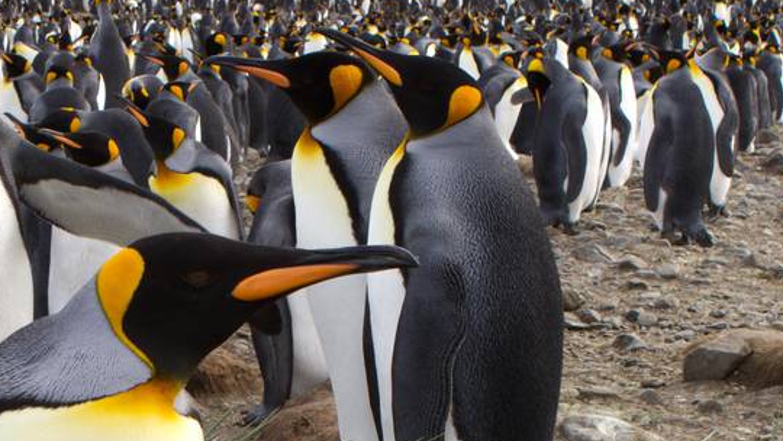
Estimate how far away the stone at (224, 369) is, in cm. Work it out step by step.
Edge pixels: (189, 380), (260, 380)
Physical span ≈ 30.5 cm
Span in the image = 260 - 189 = 71 px
Focal length ≈ 1730 px
Distance from the camera = focal length × physical span / span in the image = 1730 × 30.5 / 71 = 743.2 cm
